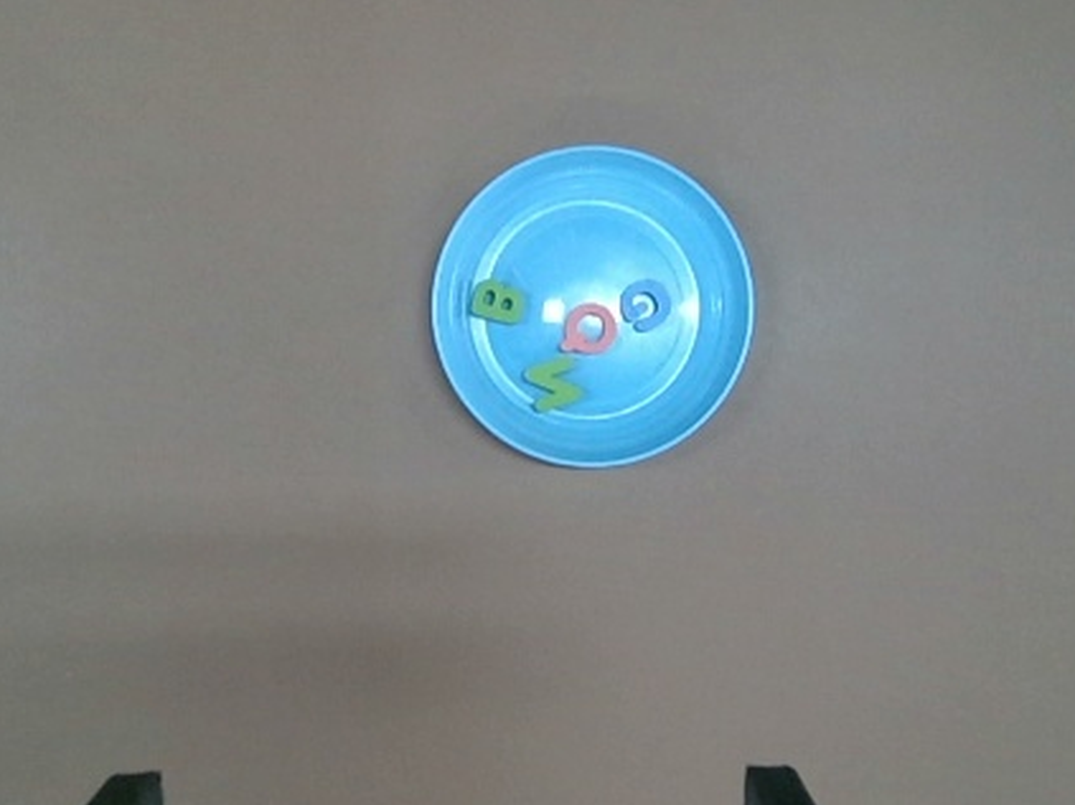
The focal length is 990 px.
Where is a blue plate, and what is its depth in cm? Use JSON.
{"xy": [595, 298], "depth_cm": 62.5}
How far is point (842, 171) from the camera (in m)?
0.63
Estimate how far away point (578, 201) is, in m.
0.62
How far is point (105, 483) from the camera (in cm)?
64.2
